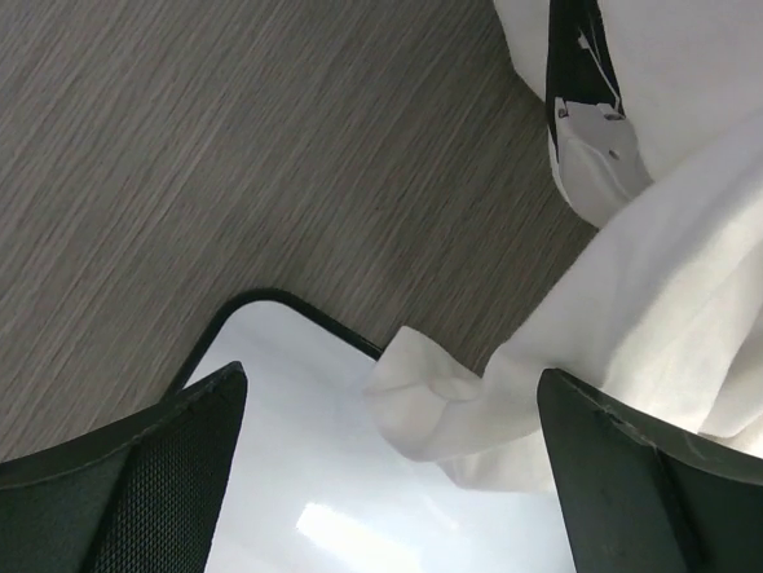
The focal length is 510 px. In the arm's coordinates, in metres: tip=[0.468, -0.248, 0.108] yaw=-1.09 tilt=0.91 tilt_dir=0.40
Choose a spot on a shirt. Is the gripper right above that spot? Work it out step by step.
Shirt: at (435, 406)
Where the gripper would land: (379, 358)
Error right in the image ≈ 0.021 m
Error up in the image ≈ -0.019 m
Image right, in the arm's axes = (cos(yaw), sin(yaw)) = (cos(-1.09), sin(-1.09)) = (0.462, -0.887)
Image up, in the arm's axes = (-sin(yaw), cos(yaw)) = (0.887, 0.462)
Move = error right × image right + error up × image up = 0.021 × (0.462, -0.887) + (-0.019) × (0.887, 0.462) = (-0.007, -0.027) m
New position = tip + move = (0.468, -0.248) + (-0.007, -0.027) = (0.461, -0.275) m
Length of the move = √((-0.007)² + (-0.027)²) = 0.028 m
Lined up (within 0.02 m)? 0.028 ≥ 0.02, so no
